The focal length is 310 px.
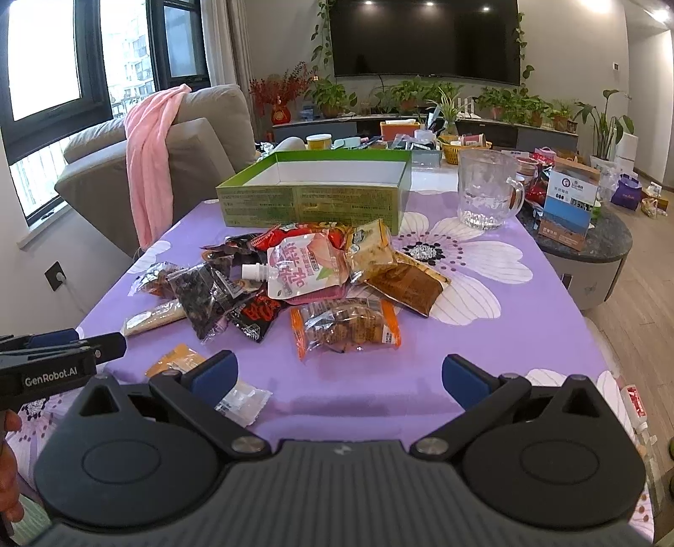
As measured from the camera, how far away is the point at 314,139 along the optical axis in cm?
97.5

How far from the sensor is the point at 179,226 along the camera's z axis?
50.0 cm

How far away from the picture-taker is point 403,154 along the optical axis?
52.0 cm

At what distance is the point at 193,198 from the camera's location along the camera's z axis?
2.147 ft

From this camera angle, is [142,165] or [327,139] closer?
[142,165]

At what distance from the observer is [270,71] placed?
2141mm

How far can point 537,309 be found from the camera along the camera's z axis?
10.44 inches

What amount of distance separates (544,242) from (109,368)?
937mm

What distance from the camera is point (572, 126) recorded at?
1.937 meters

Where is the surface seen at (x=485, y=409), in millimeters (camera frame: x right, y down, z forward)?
(36, 32, 67)

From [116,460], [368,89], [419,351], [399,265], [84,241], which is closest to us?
[116,460]

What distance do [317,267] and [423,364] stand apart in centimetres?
13.5

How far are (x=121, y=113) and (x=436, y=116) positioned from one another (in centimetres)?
161.3

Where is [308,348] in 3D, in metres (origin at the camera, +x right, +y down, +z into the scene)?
(-0.024, 0.053, 0.237)

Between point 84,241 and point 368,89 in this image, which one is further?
point 368,89

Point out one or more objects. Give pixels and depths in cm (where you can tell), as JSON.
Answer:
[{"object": "tabletop", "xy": [548, 295], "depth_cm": 27.9}, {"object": "glass mug", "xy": [489, 189]}, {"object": "pink spouted pouch", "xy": [308, 269], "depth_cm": 30.0}, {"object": "green box", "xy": [312, 198], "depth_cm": 40.3}]

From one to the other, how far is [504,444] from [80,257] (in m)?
1.418

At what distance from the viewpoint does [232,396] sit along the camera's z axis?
209mm
